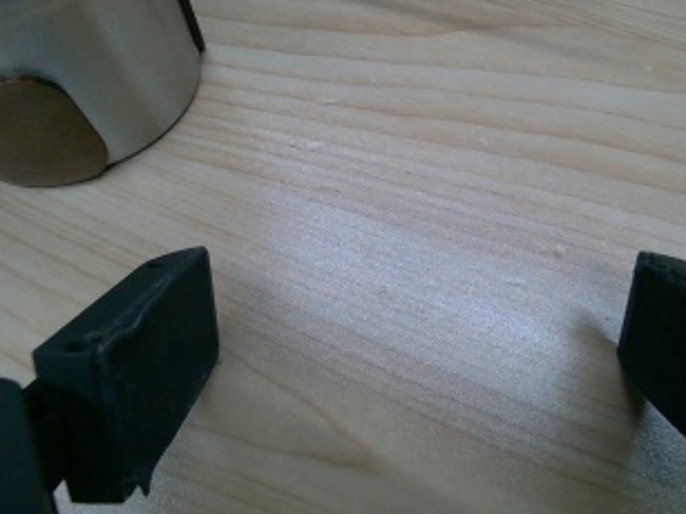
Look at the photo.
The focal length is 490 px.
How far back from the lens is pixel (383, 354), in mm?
About 99 mm from the camera.
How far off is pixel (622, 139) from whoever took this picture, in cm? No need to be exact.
Depth: 12 cm.
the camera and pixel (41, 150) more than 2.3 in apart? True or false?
true
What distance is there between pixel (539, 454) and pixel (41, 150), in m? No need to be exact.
Around 0.12 m, point to point.
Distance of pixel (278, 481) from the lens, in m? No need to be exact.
0.09 m.
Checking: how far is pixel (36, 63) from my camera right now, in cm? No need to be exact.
10 cm from the camera.
